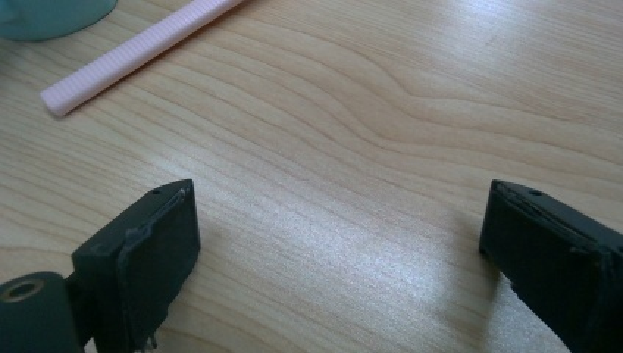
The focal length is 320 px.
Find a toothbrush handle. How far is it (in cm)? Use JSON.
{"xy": [132, 50], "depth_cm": 13.1}
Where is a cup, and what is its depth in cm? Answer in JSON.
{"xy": [52, 16], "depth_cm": 13.6}
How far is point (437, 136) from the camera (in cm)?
12.0
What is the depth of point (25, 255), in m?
0.10
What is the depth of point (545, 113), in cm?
12.4
